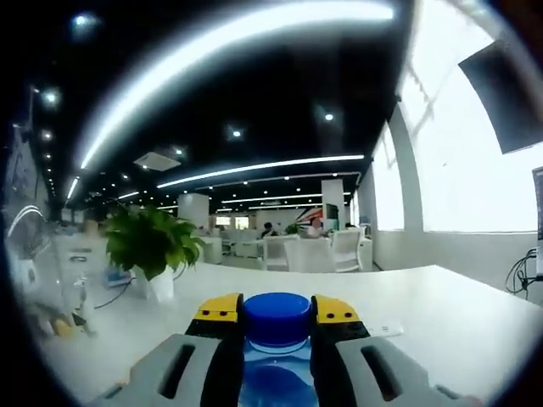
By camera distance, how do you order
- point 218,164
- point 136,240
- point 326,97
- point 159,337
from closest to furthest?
point 159,337, point 136,240, point 326,97, point 218,164

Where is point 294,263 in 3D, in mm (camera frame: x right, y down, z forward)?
(121, 405, 1297)

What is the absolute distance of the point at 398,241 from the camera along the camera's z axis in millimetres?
2256

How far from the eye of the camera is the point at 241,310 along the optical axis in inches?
3.43

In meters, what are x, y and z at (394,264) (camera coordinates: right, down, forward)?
(1.824, 0.884, 2.321)

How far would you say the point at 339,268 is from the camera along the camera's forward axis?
1840 mm

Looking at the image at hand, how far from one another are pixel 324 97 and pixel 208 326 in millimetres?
2864

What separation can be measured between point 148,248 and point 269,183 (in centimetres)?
486.9

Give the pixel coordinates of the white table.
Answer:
[441,314]

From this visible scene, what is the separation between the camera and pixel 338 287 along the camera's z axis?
687mm

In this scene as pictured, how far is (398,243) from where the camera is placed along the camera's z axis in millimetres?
2254

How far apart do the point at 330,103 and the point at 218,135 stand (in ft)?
6.648

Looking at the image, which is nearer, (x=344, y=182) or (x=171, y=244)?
(x=171, y=244)

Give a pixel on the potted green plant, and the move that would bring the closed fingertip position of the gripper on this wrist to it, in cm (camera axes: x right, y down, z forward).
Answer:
(153, 242), offset (-36.3, 3.7, 28.1)

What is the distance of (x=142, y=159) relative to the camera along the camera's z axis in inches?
118.34

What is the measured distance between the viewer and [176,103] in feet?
6.671

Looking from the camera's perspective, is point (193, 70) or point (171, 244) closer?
point (171, 244)

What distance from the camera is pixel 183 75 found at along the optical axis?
61.72 inches

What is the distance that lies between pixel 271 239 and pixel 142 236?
1812mm

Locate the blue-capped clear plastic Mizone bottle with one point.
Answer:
(277, 320)
